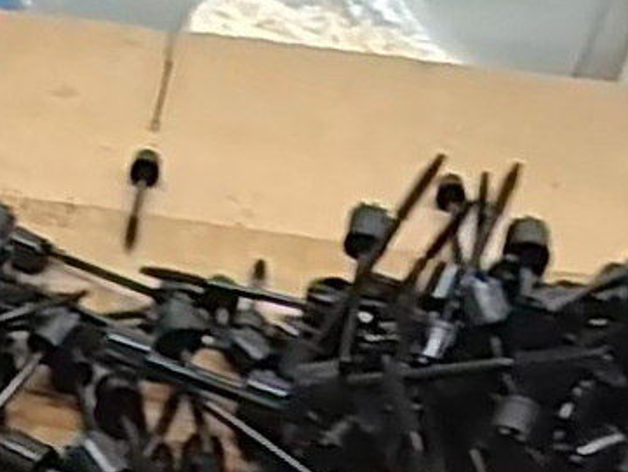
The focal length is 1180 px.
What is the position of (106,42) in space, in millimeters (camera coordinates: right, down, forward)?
(-130, -122, 740)

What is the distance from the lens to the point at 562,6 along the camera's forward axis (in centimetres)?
100.1

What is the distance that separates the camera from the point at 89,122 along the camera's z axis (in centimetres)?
62.3

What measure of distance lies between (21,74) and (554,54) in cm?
50.1

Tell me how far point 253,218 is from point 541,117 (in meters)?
0.246

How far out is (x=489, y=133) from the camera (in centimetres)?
69.2

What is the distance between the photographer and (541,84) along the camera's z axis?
2.562ft

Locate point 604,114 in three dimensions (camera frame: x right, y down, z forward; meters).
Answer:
(0.171, -0.072, 0.750)

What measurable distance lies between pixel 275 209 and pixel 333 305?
6.90 inches

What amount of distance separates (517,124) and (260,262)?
0.262 meters

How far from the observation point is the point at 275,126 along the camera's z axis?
0.667 metres

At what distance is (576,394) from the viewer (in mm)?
362

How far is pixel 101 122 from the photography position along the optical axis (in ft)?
2.059

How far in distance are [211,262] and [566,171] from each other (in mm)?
251

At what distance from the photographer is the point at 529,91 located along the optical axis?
766 mm

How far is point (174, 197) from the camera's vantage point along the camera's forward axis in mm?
551

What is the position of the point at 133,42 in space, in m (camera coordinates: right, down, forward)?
(-0.115, -0.123, 0.751)
